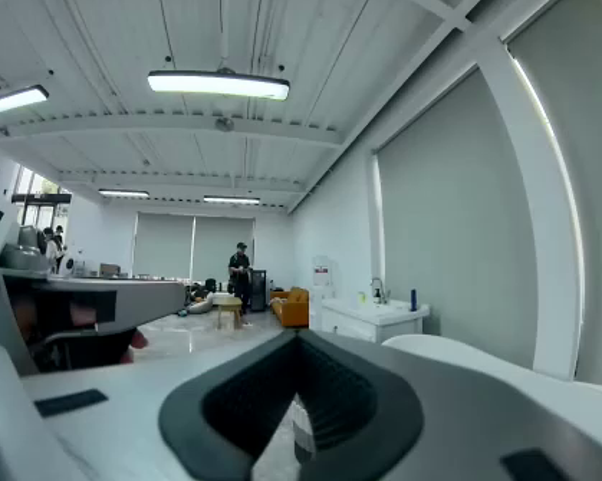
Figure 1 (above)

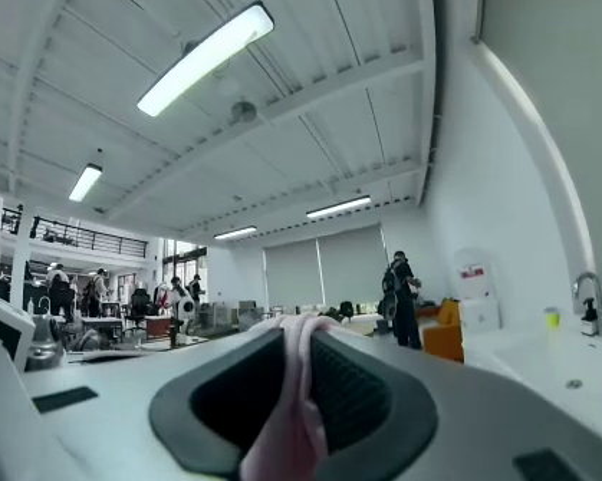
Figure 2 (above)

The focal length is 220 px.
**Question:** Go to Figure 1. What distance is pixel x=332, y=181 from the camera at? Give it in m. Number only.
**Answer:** 3.49

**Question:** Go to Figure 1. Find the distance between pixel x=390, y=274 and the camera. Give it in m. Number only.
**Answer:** 2.27

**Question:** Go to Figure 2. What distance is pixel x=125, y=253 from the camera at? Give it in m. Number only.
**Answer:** 4.99

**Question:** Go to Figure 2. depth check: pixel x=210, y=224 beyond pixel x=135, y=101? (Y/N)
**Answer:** Y

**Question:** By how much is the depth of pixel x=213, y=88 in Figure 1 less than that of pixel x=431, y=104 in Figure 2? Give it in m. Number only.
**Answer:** 0.23

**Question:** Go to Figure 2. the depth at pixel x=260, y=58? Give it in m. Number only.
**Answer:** 1.37

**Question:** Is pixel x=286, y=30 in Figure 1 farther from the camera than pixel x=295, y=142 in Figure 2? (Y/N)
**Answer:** N

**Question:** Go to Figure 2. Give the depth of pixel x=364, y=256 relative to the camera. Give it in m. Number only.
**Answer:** 5.25

